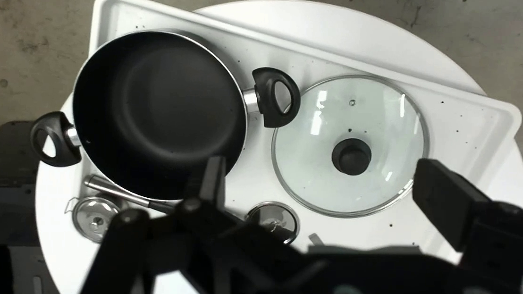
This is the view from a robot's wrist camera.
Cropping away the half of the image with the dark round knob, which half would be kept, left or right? left
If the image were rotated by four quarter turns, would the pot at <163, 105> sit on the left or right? left
